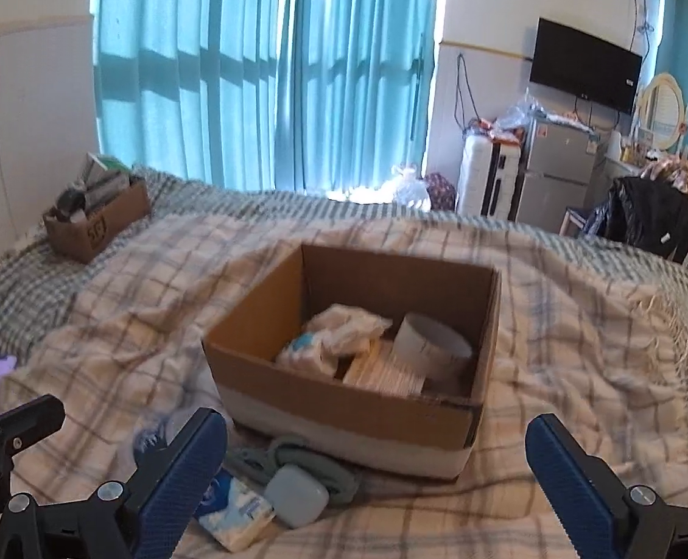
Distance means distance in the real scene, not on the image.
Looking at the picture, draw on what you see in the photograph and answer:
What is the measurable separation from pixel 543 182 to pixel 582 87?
2.397ft

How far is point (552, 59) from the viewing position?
1.675 m

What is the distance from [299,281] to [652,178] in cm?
149.3

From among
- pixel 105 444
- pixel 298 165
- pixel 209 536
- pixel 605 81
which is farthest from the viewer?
pixel 298 165

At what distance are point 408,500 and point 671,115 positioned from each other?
8.970 ft

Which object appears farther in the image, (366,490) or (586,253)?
(586,253)

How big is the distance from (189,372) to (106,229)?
1.444 ft

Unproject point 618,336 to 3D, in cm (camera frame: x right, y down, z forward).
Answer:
(36.3, 7.0, 39.8)

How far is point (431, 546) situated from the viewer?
0.663ft

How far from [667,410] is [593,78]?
88.38 inches

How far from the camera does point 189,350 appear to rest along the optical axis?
40.1 cm

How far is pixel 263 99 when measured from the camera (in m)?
1.936

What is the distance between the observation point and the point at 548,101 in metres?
1.848

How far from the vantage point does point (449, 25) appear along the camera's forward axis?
70.83 inches

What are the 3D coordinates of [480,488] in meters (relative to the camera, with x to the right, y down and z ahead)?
(0.107, 0.167, 0.254)

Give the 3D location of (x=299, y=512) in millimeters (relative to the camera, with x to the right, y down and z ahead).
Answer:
(-39, 182, 254)

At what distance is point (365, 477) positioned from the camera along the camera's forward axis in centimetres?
27.6

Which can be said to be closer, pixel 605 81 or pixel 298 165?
pixel 605 81

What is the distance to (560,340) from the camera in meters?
0.405

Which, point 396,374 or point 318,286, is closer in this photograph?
point 396,374

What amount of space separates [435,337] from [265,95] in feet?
6.620

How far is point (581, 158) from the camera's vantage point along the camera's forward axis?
5.518ft

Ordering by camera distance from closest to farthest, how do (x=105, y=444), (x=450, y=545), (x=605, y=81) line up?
(x=450, y=545), (x=105, y=444), (x=605, y=81)
